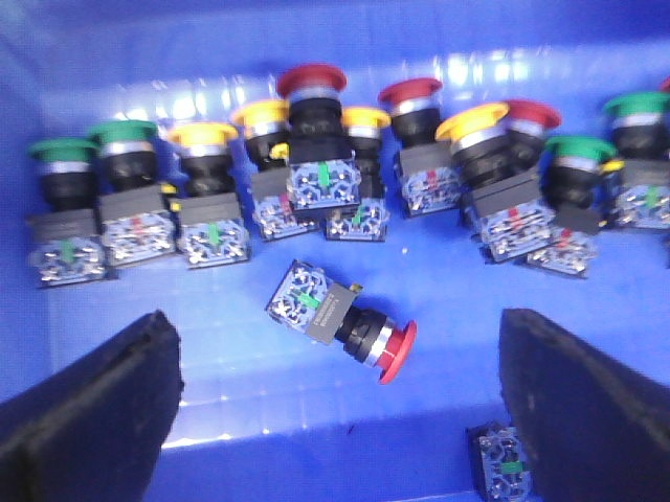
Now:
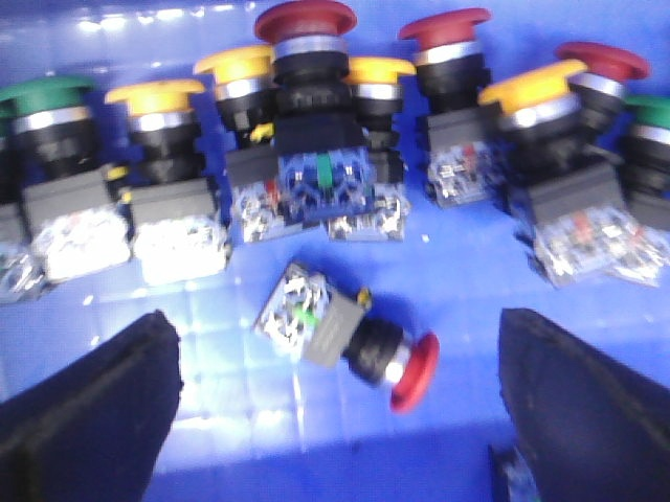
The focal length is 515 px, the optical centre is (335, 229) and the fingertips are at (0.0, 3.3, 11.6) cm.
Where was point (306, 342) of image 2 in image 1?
[308, 320]
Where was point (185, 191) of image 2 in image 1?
[219, 201]
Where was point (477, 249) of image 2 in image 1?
[445, 259]
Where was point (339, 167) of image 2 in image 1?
[334, 173]
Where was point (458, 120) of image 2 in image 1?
[422, 152]
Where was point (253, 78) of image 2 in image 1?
[273, 123]
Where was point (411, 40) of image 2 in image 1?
[387, 101]
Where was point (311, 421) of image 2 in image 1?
[311, 405]
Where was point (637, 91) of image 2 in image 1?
[553, 135]
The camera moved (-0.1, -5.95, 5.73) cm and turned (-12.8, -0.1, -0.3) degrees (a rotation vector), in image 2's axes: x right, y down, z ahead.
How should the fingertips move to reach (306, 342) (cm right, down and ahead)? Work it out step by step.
In image 1: (308, 320)
Lens distortion: small
Corrected for the turn = (308, 320) rotated by (12.8, 0.1, 0.3) degrees = (309, 204)
Shift in y = 204 - 342 = -138 px
Pixels from centre = 204 - 229 = -25 px
Depth = (focal length * move down - pixels from centre * move ahead) / shift = (515 * (-5.95) - (-25) * 5.73) / (-138) = (-3064.25 - (-143.25)) / (-138) = -2921 / (-138) = 21.2 cm
Right of the camera = (x - centre x) * depth / focal length = (306 - 335) * 21.2 / 515 = -1.2 cm
Down from the camera = (y - centre y) * depth / focal length = (342 - 229) * 21.2 / 515 = 4.7 cm
From the fingertips = (right, down, depth) - fingertips = (-1.2, 4.7, 21.2) - (0.0, 3.3, 11.6) = (-1.2, 1.4, 9.6) cm
Between the fingers? no
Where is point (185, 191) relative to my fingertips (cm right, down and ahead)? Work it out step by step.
In image 1: (219, 201)
Lens distortion: small
Corrected for the turn = (219, 201) rotated by (12.8, 0.1, 0.3) degrees = (216, 82)
Shift in y = 82 - 191 = -109 px
Pixels from centre = 82 - 229 = -147 px
Depth = (focal length * move down - pixels from centre * move ahead) / shift = (515 * (-5.95) - (-147) * 5.73) / (-109) = (-3064.25 - (-842.31)) / (-109) = -2221.94 / (-109) = 20.4 cm
Right of the camera = (x - centre x) * depth / focal length = (185 - 335) * 20.4 / 515 = -5.9 cm
Down from the camera = (y - centre y) * depth / focal length = (191 - 229) * 20.4 / 515 = -1.5 cm
From the fingertips = (right, down, depth) - fingertips = (-5.9, -1.5, 20.4) - (0.0, 3.3, 11.6) = (-5.9, -4.8, 8.8) cm
Between the fingers? no
